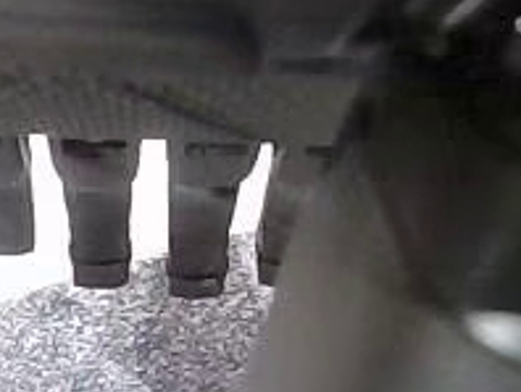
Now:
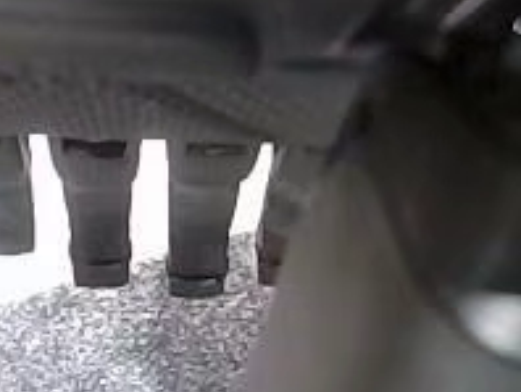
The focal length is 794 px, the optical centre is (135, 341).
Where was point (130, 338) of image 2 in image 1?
[129, 336]
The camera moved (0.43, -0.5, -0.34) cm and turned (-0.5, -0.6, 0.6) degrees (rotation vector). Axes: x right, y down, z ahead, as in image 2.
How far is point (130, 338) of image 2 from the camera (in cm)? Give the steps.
Match in image 1: (129, 336)
Lens distortion: small
With the camera's turn undone = (129, 336) rotated by (0.5, 0.6, -0.6) degrees = (137, 329)
Disparity in y = 329 - 338 = -9 px, too small to triangulate
Depth ≈ 51.3 cm
